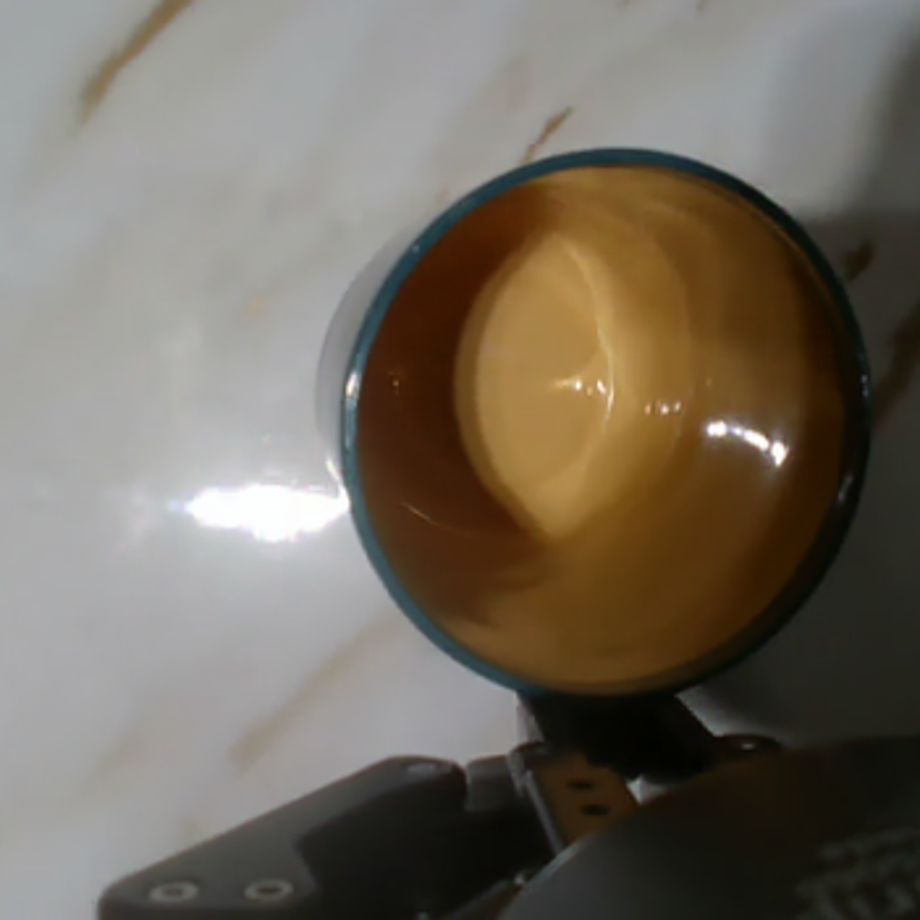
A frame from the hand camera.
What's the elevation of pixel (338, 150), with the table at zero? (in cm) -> Its height is 0.0 cm.
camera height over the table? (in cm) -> It's 30.7 cm up.
